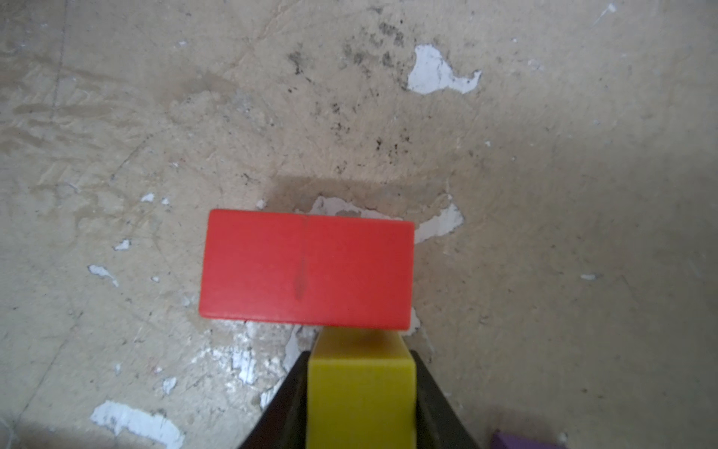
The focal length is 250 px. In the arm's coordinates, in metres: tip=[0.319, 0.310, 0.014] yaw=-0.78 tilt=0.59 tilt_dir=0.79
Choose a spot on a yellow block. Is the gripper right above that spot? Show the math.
Yellow block: pixel (361, 397)
Going straight down, the gripper lands at: (355, 367)
Gap right in the picture ≈ 0.002 m
Gap up in the picture ≈ 0.002 m
Picture right, in the arm's axes = (cos(yaw), sin(yaw)) = (cos(-0.78), sin(-0.78)) = (0.711, -0.703)
Picture up, in the arm's axes = (-sin(yaw), cos(yaw)) = (0.703, 0.711)
Move = gap right × picture right + gap up × picture up = 0.002 × (0.711, -0.703) + 0.002 × (0.703, 0.711) = (0.003, 0.000) m
New position = tip + move = (0.319, 0.310) + (0.003, 0.000) = (0.322, 0.310) m
Distance to move = √(0.003² + 0.000²) = 0.003 m
Lined up (within 0.02 m)? 0.003 < 0.02, so yes
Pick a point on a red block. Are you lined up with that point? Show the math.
Red block: pixel (307, 268)
Going straight down, the gripper lands at: (355, 367)
Gap right in the picture ≈ -0.013 m
Gap up in the picture ≈ 0.035 m
Picture right, in the arm's axes = (cos(yaw), sin(yaw)) = (cos(-0.78), sin(-0.78)) = (0.711, -0.703)
Picture up, in the arm's axes = (-sin(yaw), cos(yaw)) = (0.703, 0.711)
Move = gap right × picture right + gap up × picture up = -0.013 × (0.711, -0.703) + 0.035 × (0.703, 0.711) = (0.015, 0.034) m
New position = tip + move = (0.319, 0.310) + (0.015, 0.034) = (0.334, 0.344) m
Distance to move = √(0.015² + 0.034²) = 0.037 m
Lined up (within 0.02 m)? 0.037 ≥ 0.02, so no
